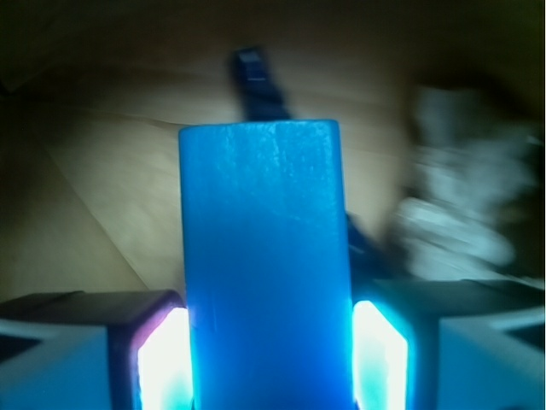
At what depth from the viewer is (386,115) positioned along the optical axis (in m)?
0.123

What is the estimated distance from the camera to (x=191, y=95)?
0.117 meters

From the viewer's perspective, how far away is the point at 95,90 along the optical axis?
0.374 feet

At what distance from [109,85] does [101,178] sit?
0.130ft

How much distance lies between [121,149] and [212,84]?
0.153 ft

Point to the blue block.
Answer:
[264,272]

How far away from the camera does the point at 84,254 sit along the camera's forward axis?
11.0 centimetres

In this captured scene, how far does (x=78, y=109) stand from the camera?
114 millimetres

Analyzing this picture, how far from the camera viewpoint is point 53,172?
111mm

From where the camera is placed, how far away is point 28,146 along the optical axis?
110mm

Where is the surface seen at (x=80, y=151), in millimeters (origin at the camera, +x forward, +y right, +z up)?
(113, -74, 24)

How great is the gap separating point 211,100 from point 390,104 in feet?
0.258

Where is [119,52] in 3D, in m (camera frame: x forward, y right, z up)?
(0.110, -0.058, 0.064)

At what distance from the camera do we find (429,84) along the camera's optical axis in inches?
4.59

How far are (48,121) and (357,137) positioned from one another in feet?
0.437
